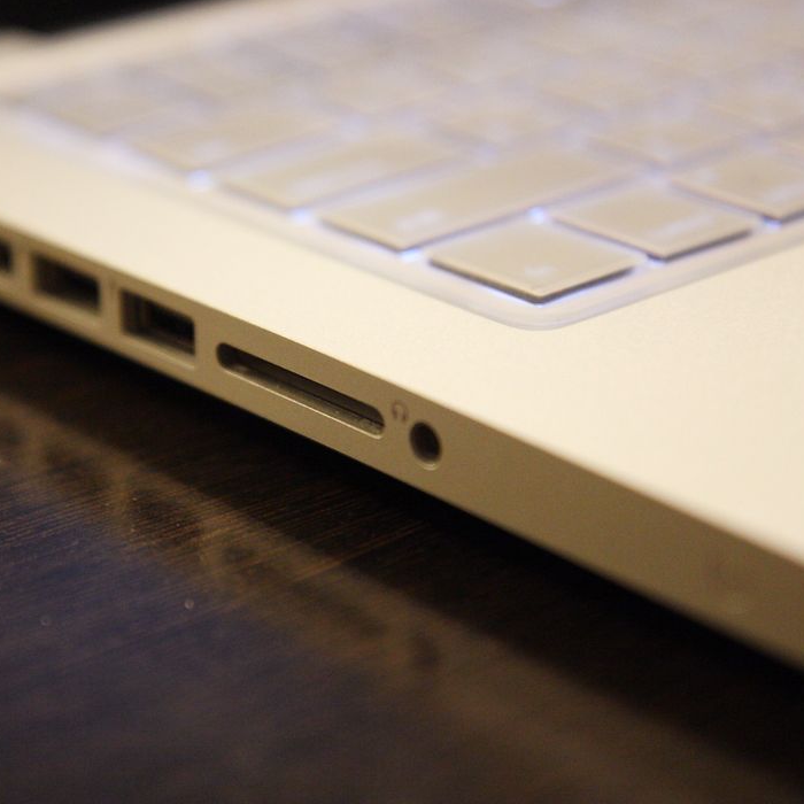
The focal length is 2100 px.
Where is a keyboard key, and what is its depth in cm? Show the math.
Position in the image: (473, 196)
Edges: (330, 224), (625, 169)
Apparent size = √((625 - 330)² + (224 - 169)²) = 300 px
Real size ≈ 3.6 cm
Distance = focal length · real size / apparent size = 2100 · 3.6 / 300 = 25.2 cm
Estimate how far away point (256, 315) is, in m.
0.225
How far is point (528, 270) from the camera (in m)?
0.229
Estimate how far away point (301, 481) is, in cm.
22.8
